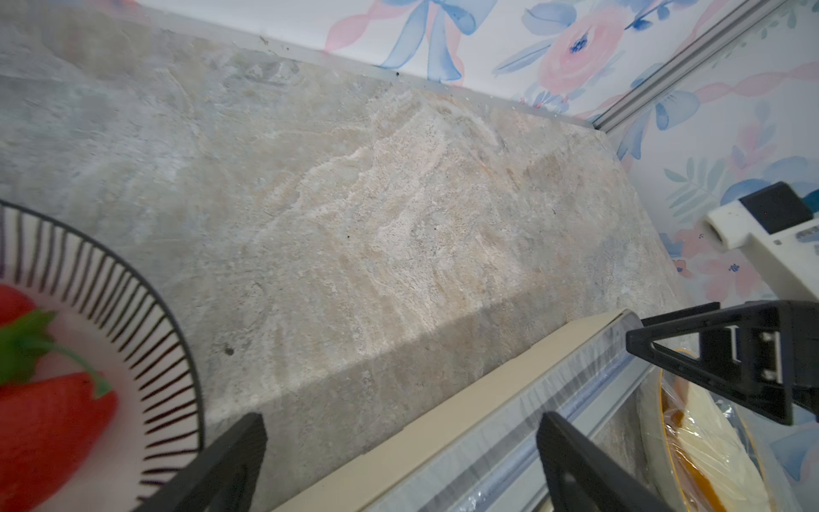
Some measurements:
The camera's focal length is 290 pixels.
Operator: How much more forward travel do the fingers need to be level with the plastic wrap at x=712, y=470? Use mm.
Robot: 94 mm
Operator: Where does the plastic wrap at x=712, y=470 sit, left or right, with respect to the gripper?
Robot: Right
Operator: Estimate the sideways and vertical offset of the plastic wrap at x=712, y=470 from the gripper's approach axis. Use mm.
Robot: 291 mm right, 198 mm down
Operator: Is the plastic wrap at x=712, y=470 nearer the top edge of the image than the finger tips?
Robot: No
